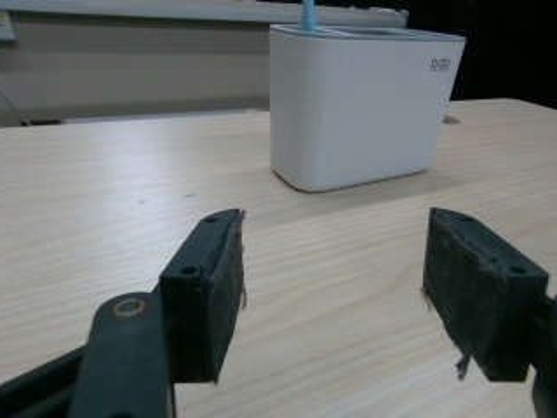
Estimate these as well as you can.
Query: Point to the holder, then give the depth in meters. If something is missing from the image, reply "null".
Result: (x=362, y=105), 0.266 m
Query: Please give distance of the spot at (x=173, y=16) from the spot at (x=119, y=168).
Result: My estimate is 1.261 m.
Query: In the actual world, the spot at (x=328, y=359) is how far from the spot at (x=543, y=237)?
Result: Looks like 0.189 m.
